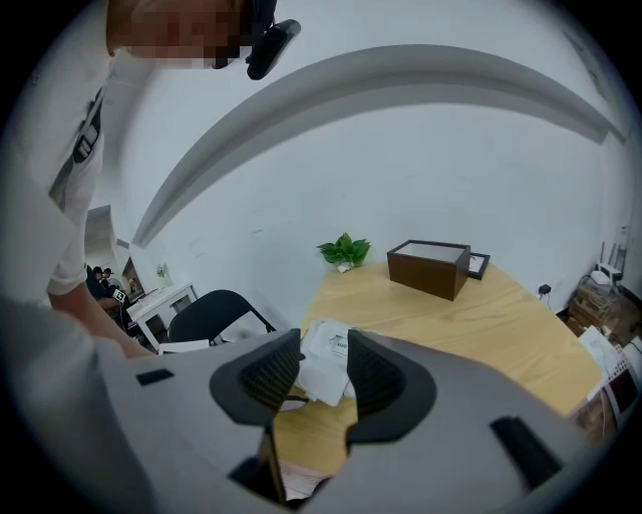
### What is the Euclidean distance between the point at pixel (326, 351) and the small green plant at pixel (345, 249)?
40.8 cm

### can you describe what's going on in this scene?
a gripper with two dark jaws is reaching toward a white packet on a wooden table, with a brown box and a green plant further back. a person in a white top is standing on the left, and there's a black chair beside the table. the walls are white and there's some clutter off to the right.

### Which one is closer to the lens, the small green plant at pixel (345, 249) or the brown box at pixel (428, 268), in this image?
the brown box

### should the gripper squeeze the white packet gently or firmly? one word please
gently

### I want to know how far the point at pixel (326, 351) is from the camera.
23.9 cm

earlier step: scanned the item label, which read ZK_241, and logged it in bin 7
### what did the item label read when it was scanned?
the item label read ZK_241.

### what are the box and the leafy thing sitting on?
a light wooden table

